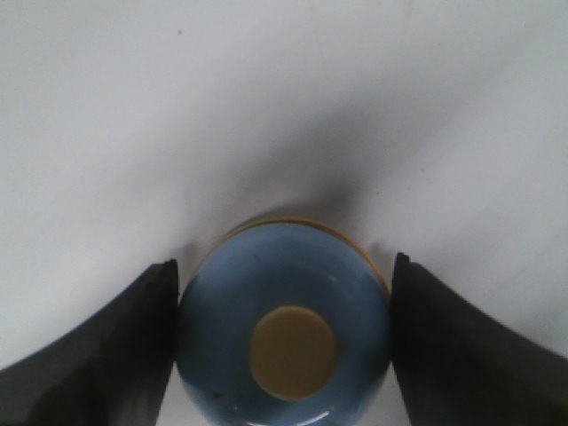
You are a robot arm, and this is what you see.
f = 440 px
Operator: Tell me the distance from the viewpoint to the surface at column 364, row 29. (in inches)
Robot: 5.4 inches
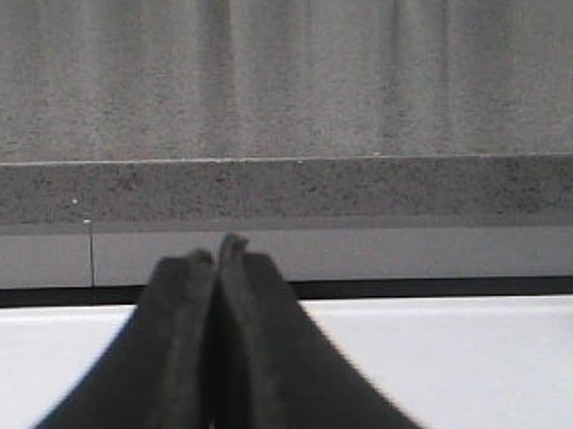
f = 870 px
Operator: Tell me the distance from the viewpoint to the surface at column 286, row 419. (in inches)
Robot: 3.0 inches
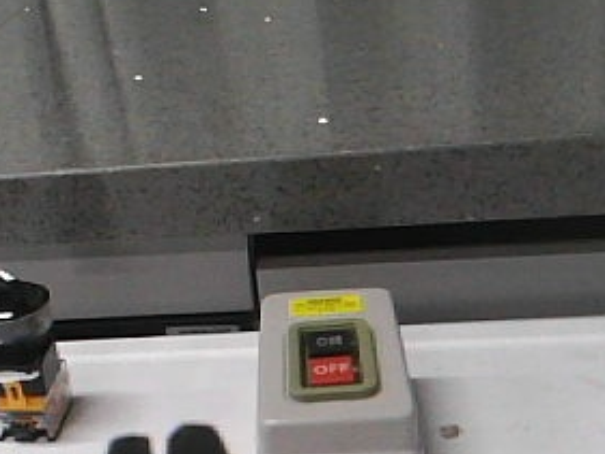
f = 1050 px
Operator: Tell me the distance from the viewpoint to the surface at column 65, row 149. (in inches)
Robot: 20.2 inches
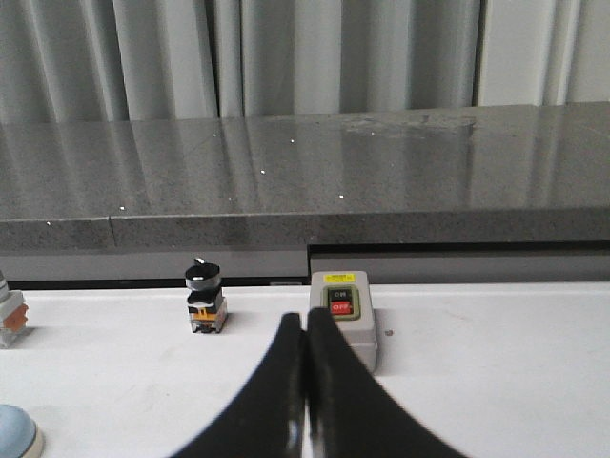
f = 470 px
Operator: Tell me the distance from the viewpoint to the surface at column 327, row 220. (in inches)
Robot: 19.7 inches
